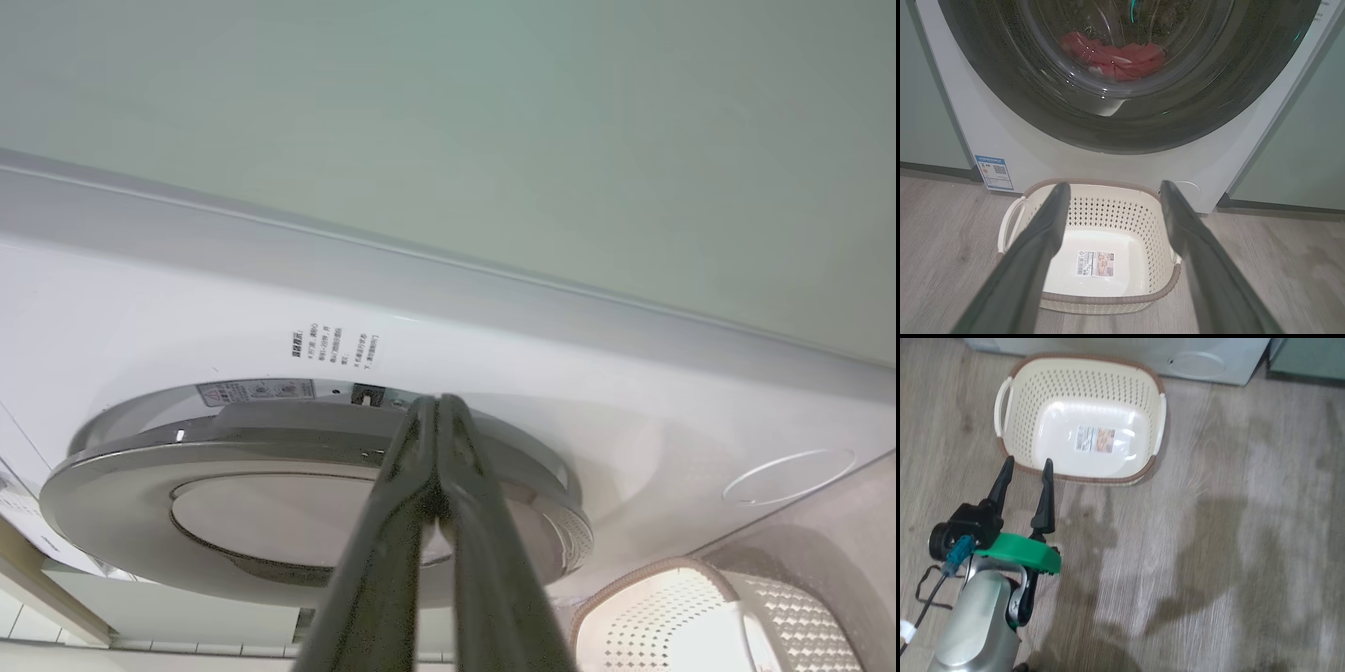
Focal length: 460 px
The depth of the spot at (297, 426) is 269 mm.
The depth of the pale green cabinet @ (491, 141) is 218 mm.
The depth of the spot at (870, 423) is 372 mm.
The depth of the spot at (213, 179) is 223 mm.
